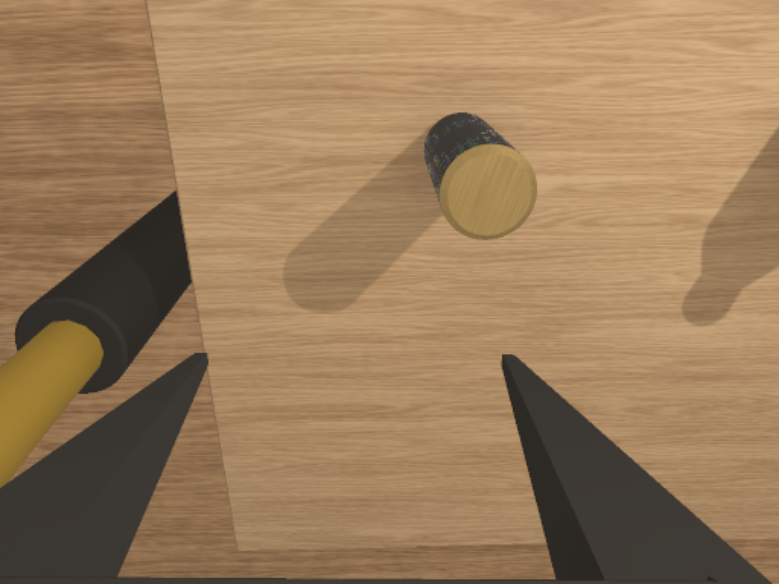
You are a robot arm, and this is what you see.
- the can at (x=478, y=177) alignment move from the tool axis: right by 5.7 centimeters / up by 2.0 centimeters
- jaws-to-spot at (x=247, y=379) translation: left by 11.5 centimeters / down by 18.9 centimeters / forward by 28.5 centimeters
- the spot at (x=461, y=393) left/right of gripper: right
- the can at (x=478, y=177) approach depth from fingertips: 15.4 centimeters
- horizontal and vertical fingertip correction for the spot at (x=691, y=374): right by 27.6 centimeters / down by 18.8 centimeters
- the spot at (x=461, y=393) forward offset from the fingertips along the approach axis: 28.8 centimeters
